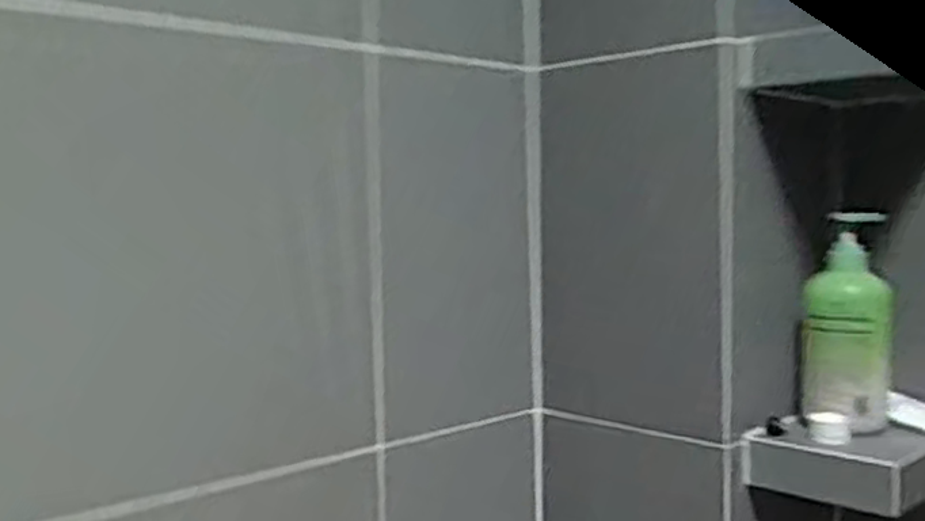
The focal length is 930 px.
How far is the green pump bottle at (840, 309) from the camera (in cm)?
95.9
